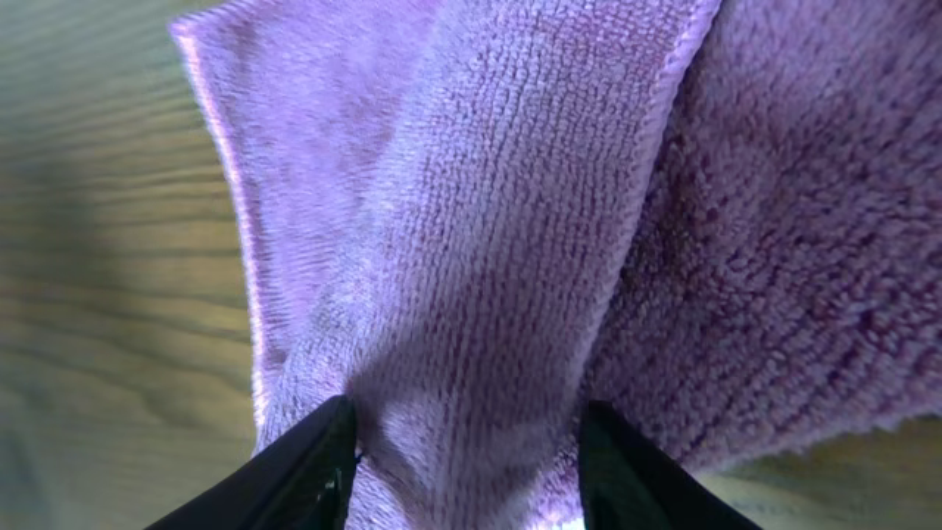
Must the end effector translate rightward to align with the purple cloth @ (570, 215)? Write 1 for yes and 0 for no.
1
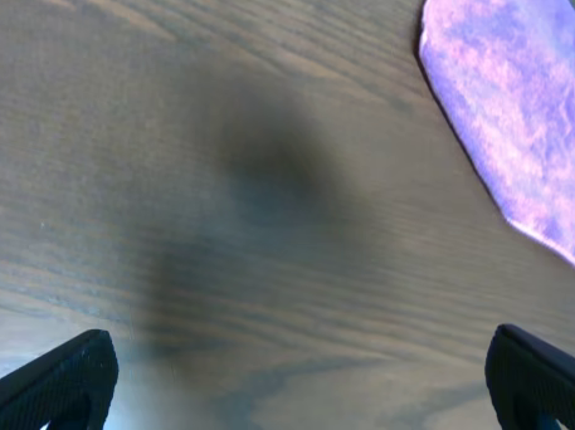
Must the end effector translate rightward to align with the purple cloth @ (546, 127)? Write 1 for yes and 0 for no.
1
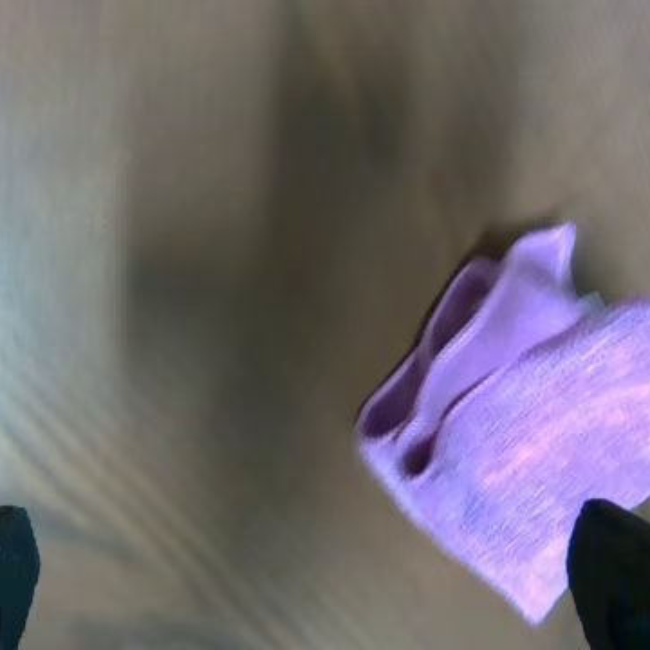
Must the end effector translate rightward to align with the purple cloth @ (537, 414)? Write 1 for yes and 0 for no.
1
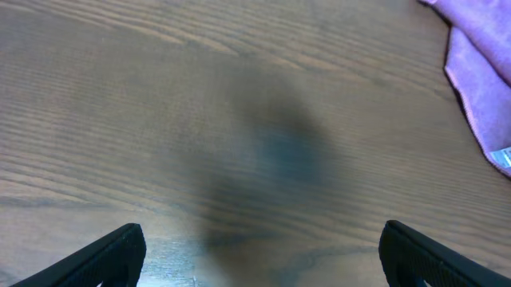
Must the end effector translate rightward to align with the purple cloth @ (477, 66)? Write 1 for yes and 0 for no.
1
